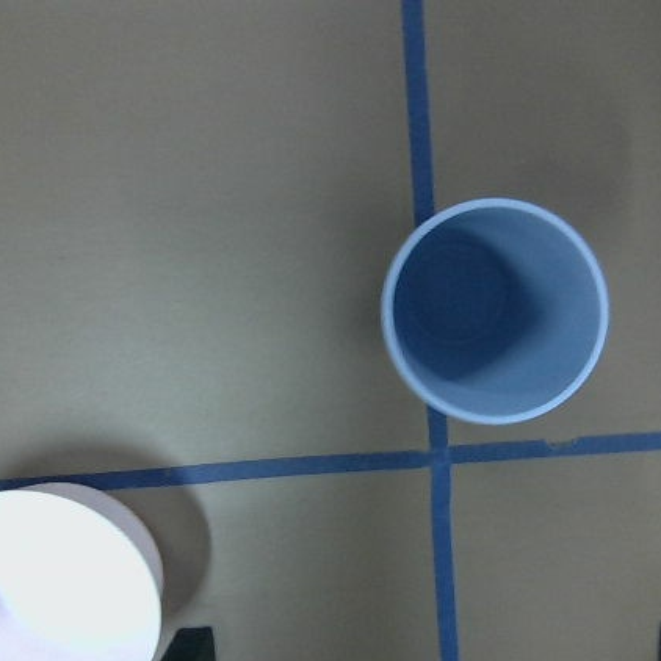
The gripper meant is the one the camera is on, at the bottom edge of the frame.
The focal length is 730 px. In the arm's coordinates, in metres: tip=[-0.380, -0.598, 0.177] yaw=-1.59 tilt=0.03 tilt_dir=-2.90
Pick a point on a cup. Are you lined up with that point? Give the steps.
Cup: at (494, 296)
Going straight down, the gripper lands at: (399, 433)
Offset right in the image ≈ 0.046 m
Offset up in the image ≈ 0.068 m
Image right, in the arm's axes = (cos(yaw), sin(yaw)) = (cos(-1.59), sin(-1.59)) = (-0.019, -1.000)
Image up, in the arm's axes = (-sin(yaw), cos(yaw)) = (1.000, -0.019)
Move = offset right · image right + offset up · image up = 0.046 · (-0.019, -1.000) + 0.068 · (1.000, -0.019) = (0.067, -0.047) m
New position = tip + move = (-0.380, -0.598) + (0.067, -0.047) = (-0.313, -0.645) m
Distance to move = √(0.067² + (-0.047)²) = 0.082 m
Lined up (within 0.02 m)? 0.082 ≥ 0.02, so no
